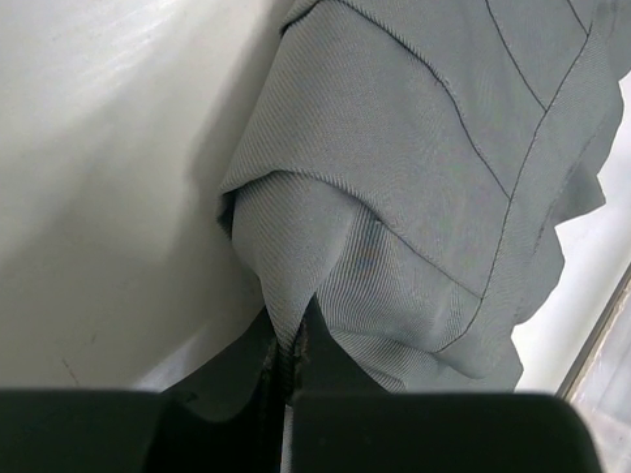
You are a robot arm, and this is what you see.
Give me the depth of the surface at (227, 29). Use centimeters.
13.0

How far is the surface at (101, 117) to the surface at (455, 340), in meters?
0.143

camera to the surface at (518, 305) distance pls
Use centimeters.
22.5

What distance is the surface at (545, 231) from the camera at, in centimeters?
25.7

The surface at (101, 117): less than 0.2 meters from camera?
yep

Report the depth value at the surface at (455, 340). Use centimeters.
19.1

